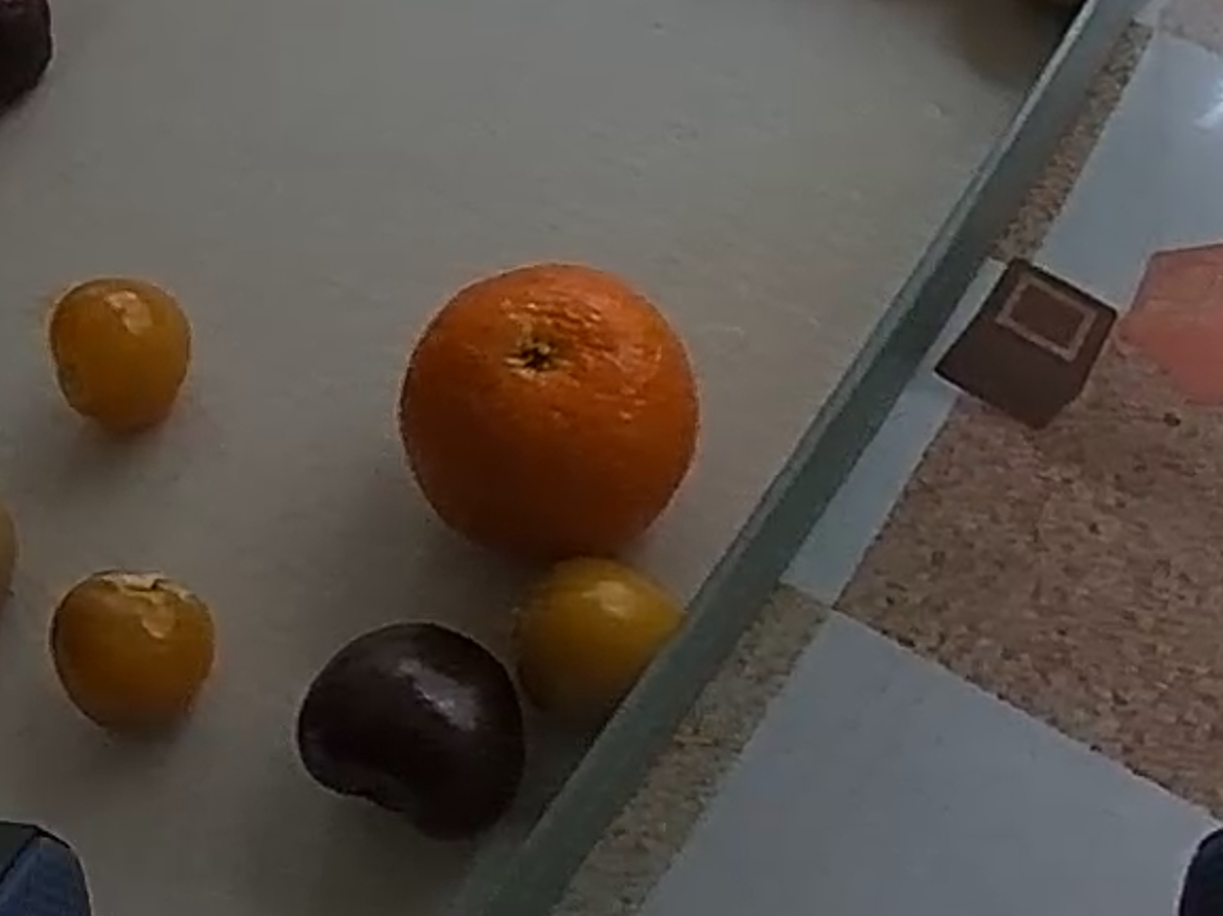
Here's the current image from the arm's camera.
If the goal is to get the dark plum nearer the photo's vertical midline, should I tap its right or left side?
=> left
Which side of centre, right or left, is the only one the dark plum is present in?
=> left
